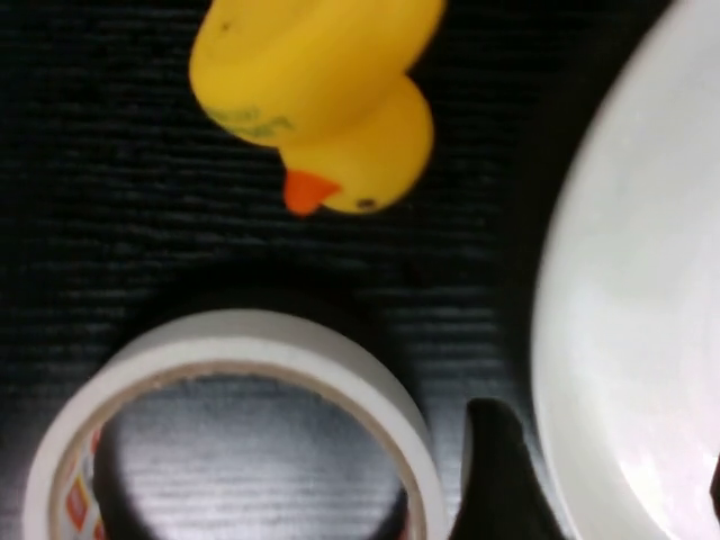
(1) What is the depth value of the point at 241,47? Use cm.
Solution: Close to 12.3 cm.
(2) Which is closer: the point at 263,124, the point at 79,33?
Solution: The point at 263,124, by the look of it.
(3) How far from the camera would you say the point at 28,228 is? Use cm.
Solution: 17.0 cm, roughly.
(4) Depth of the point at 258,424 from the viewer? Use cm.
Solution: The point at 258,424 sits about 17.9 cm away.
(5) Give me the direct distance from the point at 263,124 to the point at 241,47. Use cm.
Solution: Close to 1.4 cm.
(6) If you measured straight from the point at 246,419 to the point at 28,228 with a ruler, what would you get? Use cm.
Solution: Somewhere around 7.2 cm.
(7) i need the depth for the point at 246,419
Use cm.
Solution: The depth is 17.9 cm.
(8) Are the camera and the point at 170,243 separated by more than 30 cm?
Solution: No.
